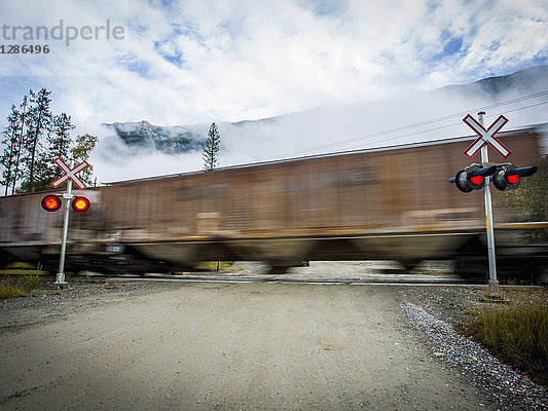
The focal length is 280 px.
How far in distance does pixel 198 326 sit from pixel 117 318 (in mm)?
1635

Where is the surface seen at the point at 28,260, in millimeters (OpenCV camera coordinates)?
(-11331, 2551, 13169)

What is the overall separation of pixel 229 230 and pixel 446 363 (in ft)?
25.7

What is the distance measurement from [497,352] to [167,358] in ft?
13.2

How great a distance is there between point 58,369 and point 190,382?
4.90 ft

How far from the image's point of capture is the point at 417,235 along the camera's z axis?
314 inches

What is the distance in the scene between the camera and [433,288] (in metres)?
7.84

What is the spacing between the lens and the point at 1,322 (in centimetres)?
478

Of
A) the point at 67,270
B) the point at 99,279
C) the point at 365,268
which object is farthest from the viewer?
the point at 365,268

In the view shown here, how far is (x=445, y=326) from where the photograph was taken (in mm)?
4419

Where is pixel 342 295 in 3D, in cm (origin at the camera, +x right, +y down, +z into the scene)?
(177, 231, 706)

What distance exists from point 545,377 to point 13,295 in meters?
9.98

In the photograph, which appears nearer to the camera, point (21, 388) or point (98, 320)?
point (21, 388)

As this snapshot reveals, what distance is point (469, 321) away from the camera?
14.8 feet

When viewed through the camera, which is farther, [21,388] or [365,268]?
[365,268]

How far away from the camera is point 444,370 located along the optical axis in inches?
117

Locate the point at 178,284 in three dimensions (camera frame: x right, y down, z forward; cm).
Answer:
(-322, 266, 948)

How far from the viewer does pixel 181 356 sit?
11.0ft

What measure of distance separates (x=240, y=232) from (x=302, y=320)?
541 cm

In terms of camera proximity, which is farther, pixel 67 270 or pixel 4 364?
pixel 67 270

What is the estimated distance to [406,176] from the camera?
834cm

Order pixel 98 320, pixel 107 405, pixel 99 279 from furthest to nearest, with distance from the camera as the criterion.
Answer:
pixel 99 279 → pixel 98 320 → pixel 107 405

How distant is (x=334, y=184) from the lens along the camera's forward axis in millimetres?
9040
